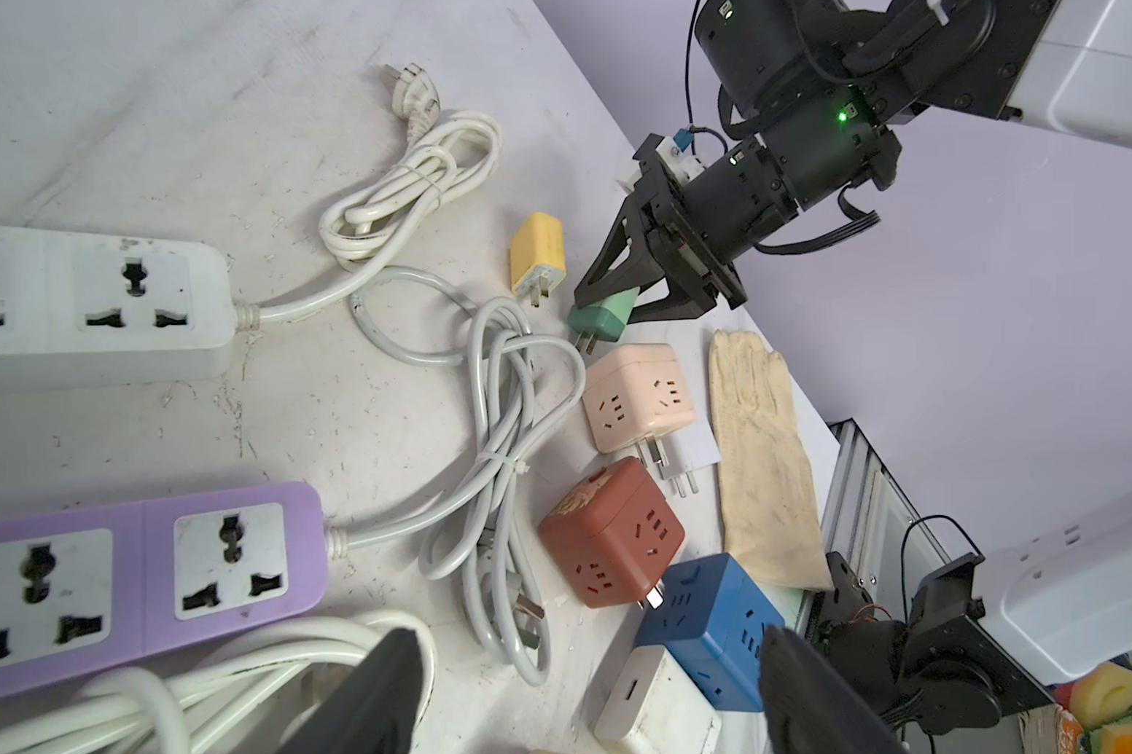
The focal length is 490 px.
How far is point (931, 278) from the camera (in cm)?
54.1
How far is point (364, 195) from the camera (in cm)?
29.3
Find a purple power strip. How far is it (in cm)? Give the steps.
Position in the image: (91, 622)
Edge pixels: (93, 509), (125, 662)
Span in the image = sqrt((125 - 93)**2 + (662 - 509)**2) = 156 px
True span ~ 4.7 cm
Depth = focal length * true span / span in the image = 490 * 4.7 / 156 = 14.8 cm
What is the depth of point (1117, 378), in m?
0.50
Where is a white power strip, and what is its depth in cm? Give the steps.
Position in the image: (37, 309)
Edge pixels: (72, 233), (72, 386)
Span in the image = 386 - 233 = 153 px
True span ~ 5.5 cm
Depth = focal length * true span / span in the image = 490 * 5.5 / 153 = 17.6 cm
